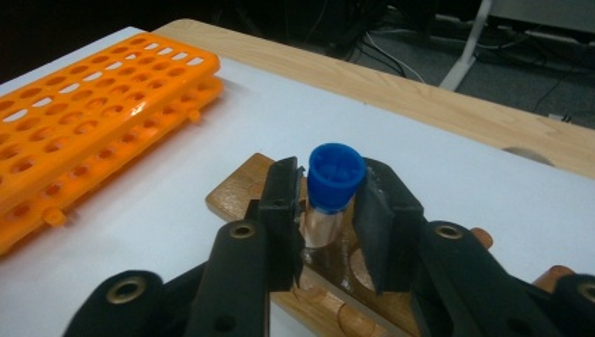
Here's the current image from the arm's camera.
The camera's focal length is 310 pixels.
<question>What's the physical length of the ribbed blue plastic cap seen at (337,164)?</question>
<answer>1.7 centimetres</answer>
<question>What's the ribbed blue plastic cap seen at (337,164)'s width?</question>
<answer>1.2 centimetres</answer>
<question>Estimate depth: the ribbed blue plastic cap seen at (337,164).</question>
<answer>7.9 centimetres</answer>
